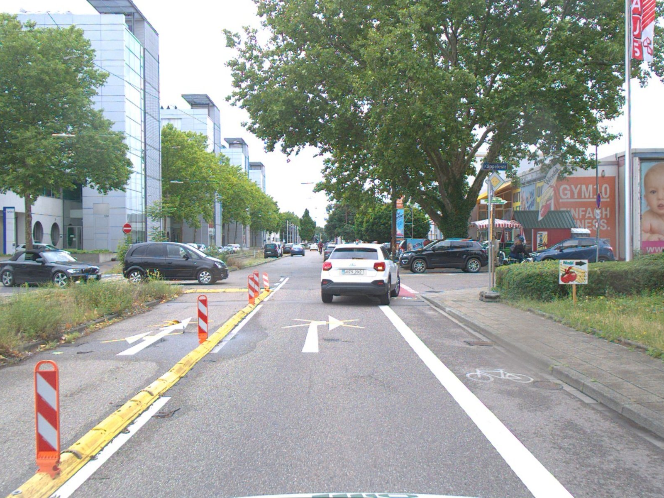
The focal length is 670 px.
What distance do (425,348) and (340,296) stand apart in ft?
23.3

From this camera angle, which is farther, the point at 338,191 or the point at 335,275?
the point at 338,191

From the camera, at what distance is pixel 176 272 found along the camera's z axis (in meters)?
25.4

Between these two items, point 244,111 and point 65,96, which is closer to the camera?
point 244,111

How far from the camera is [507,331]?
1152cm

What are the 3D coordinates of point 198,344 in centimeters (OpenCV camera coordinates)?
(-212, 144, 1066)

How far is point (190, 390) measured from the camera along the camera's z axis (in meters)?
7.24

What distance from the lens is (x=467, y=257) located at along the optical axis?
32.6 meters

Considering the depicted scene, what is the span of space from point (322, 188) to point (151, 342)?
34660 millimetres

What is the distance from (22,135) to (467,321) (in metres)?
43.0

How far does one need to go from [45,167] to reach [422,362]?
141ft

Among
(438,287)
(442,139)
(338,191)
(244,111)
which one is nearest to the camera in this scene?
(438,287)

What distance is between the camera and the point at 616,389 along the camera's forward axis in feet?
23.1

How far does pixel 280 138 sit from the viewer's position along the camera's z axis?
38.7 meters

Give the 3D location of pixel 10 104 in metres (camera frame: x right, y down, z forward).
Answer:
(-22.67, -9.67, 47.06)

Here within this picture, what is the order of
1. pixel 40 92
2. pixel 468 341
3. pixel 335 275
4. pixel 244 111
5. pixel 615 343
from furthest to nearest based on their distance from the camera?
pixel 40 92
pixel 244 111
pixel 335 275
pixel 468 341
pixel 615 343

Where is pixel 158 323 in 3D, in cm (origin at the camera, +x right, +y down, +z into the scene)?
(-361, 148, 1393)

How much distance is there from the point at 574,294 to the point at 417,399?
10507 millimetres

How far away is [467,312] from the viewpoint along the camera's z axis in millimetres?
14897

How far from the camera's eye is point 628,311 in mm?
13669

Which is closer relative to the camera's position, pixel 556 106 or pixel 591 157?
pixel 556 106

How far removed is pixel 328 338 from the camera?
11387mm

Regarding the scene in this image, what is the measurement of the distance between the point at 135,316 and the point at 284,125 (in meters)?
21.9
